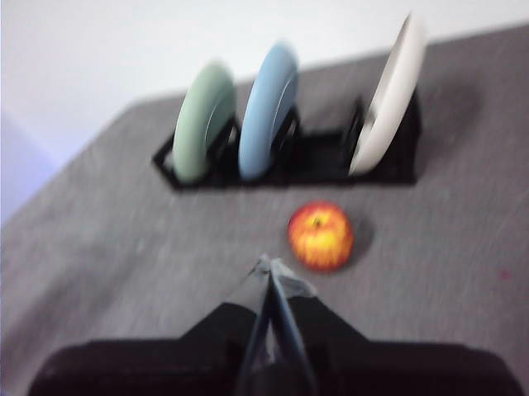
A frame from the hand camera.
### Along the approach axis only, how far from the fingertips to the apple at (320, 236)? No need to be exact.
about 0.22 metres

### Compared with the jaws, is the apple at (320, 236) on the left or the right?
right

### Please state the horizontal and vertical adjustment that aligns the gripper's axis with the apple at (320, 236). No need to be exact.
right: 0.05 metres and down: 0.10 metres

